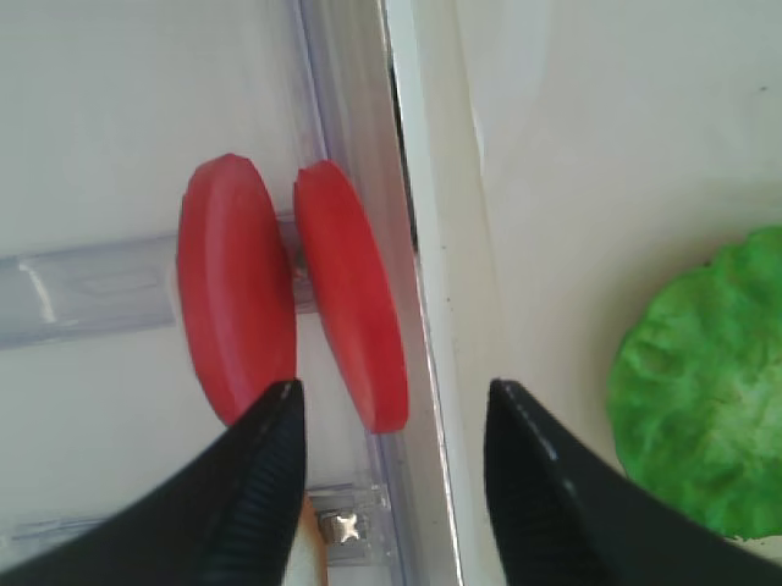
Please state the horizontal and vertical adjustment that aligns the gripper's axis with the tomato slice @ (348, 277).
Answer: left 1.1 centimeters / up 1.7 centimeters
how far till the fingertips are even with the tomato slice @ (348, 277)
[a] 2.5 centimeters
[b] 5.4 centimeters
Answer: [a]
